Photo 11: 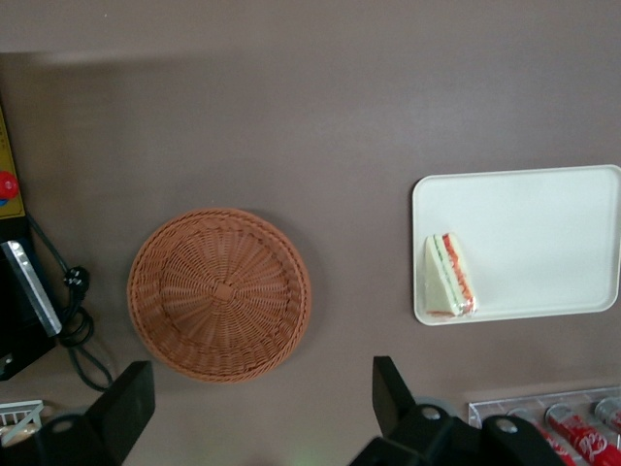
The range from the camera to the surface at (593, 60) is 24 inches.
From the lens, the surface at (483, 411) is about 28 inches away.
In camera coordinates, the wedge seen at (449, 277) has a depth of 24 inches.
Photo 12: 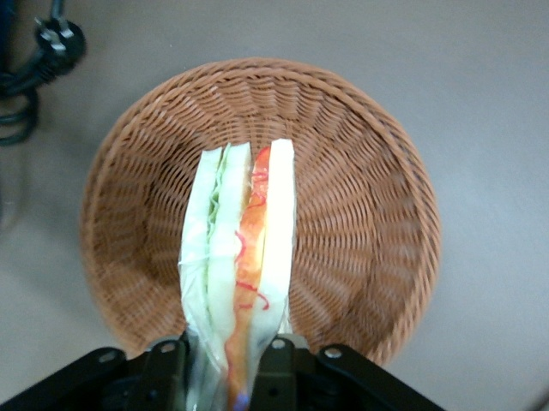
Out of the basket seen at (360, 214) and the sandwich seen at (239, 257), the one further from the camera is the basket.
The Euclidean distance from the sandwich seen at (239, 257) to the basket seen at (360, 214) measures 7 inches.
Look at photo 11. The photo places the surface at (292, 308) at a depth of 25 inches.
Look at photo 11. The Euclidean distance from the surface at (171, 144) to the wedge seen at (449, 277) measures 20 inches.
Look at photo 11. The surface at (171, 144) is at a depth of 24 inches.
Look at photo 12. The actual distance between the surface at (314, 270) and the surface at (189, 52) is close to 9 inches.
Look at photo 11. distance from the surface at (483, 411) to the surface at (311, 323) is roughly 15 inches
